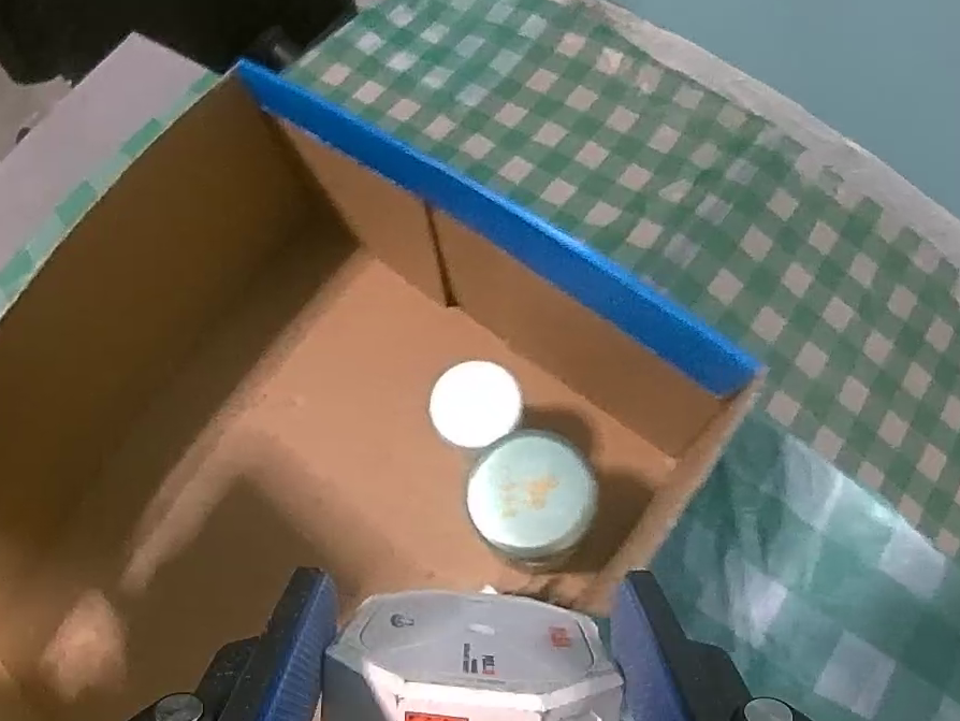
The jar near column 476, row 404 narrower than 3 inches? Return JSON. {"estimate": true}
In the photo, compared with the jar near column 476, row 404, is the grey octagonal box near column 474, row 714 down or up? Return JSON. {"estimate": "down"}
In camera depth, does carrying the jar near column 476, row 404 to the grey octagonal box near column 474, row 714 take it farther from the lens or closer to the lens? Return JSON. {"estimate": "closer"}
